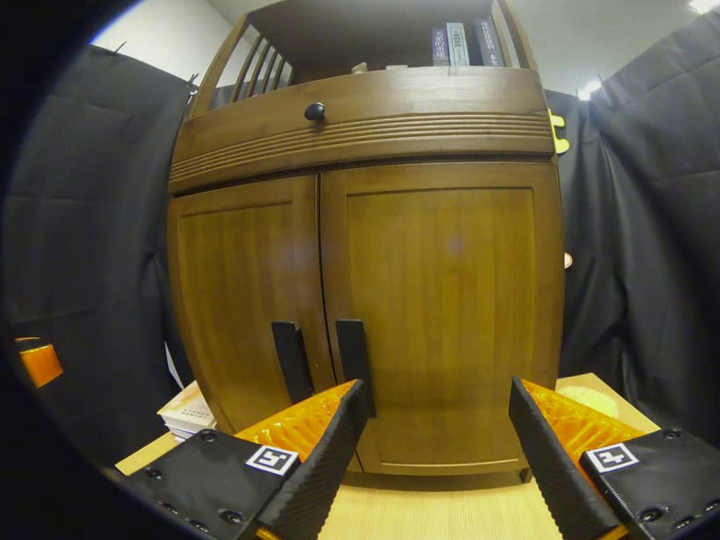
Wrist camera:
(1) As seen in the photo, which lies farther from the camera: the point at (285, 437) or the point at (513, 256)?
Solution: the point at (513, 256)
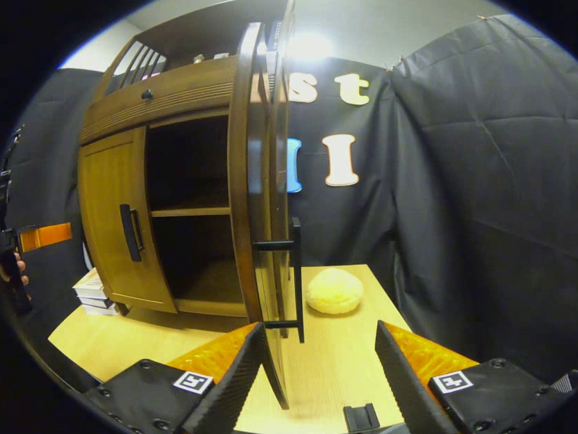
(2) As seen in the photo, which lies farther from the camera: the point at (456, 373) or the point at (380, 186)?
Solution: the point at (380, 186)
